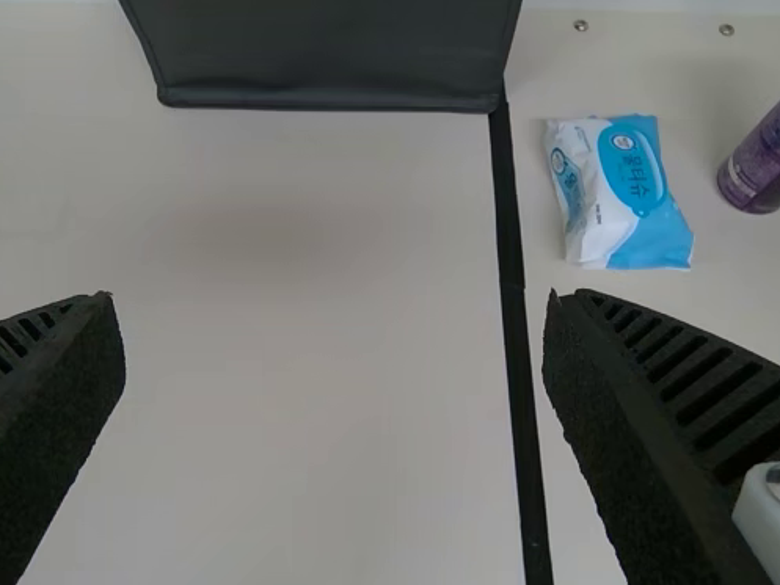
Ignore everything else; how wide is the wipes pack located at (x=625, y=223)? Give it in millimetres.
Just about 78 millimetres.
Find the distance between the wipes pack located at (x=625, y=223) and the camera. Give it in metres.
0.437 metres.
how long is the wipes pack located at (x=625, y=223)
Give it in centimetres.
around 11.7 centimetres
